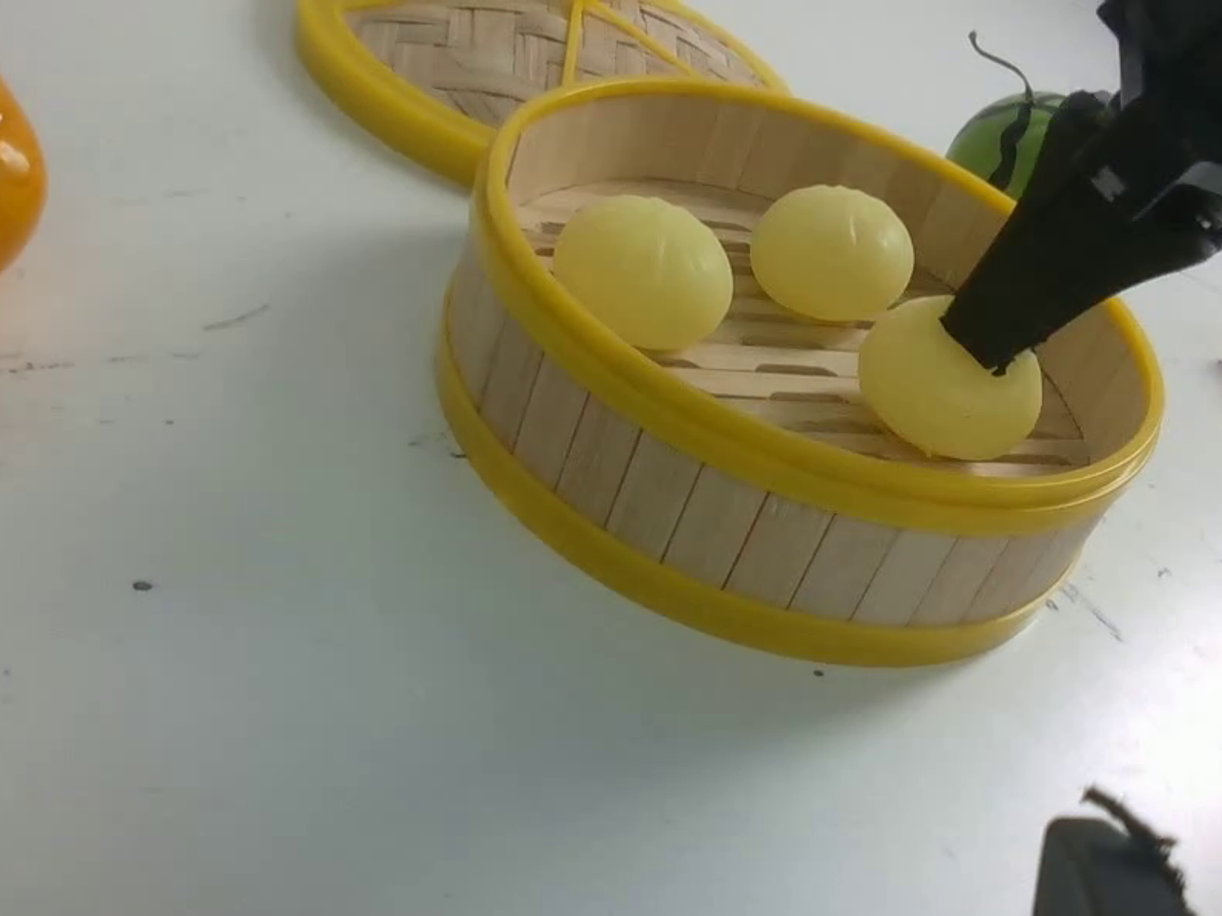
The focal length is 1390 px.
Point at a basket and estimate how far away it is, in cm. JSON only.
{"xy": [706, 471], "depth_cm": 35.2}
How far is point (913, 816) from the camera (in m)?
0.36
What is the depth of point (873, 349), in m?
0.41
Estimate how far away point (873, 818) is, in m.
0.35
